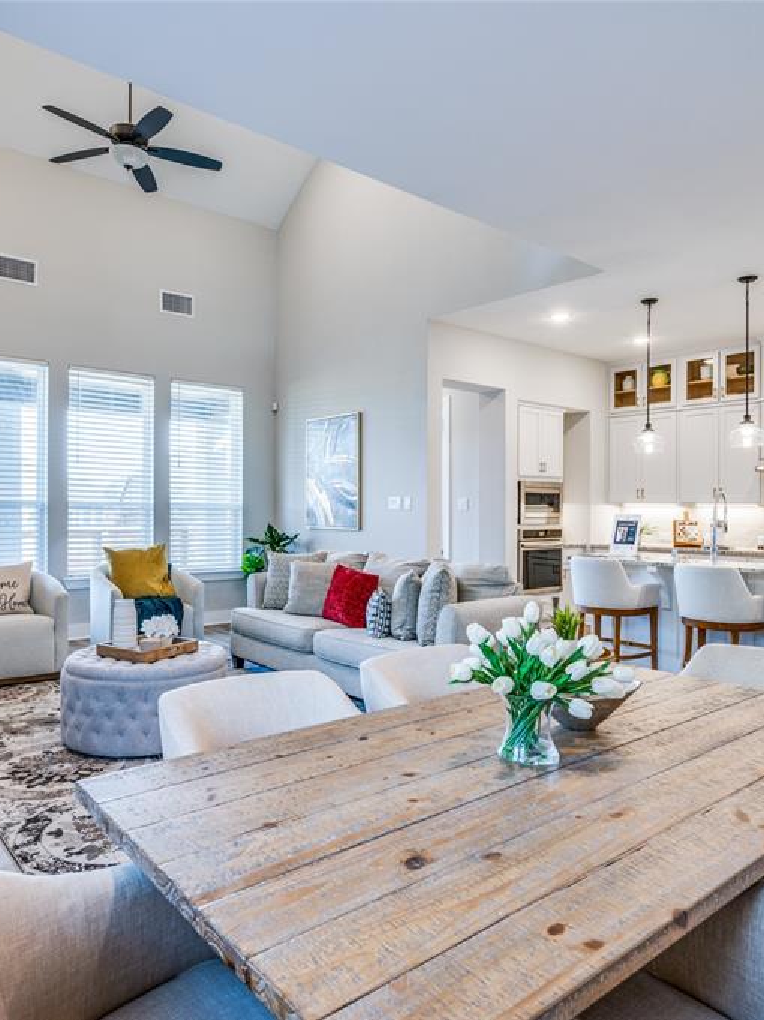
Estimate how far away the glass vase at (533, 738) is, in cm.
146.6
